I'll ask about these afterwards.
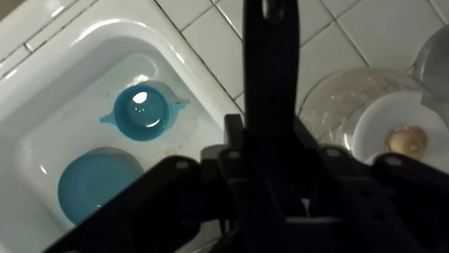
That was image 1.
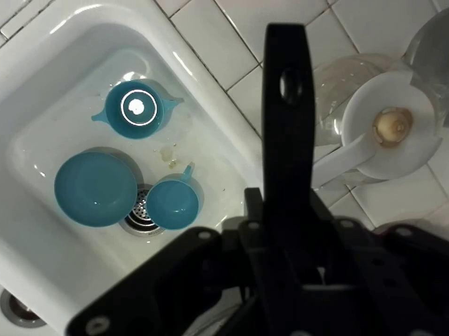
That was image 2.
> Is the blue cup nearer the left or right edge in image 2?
left
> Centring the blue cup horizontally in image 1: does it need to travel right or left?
right
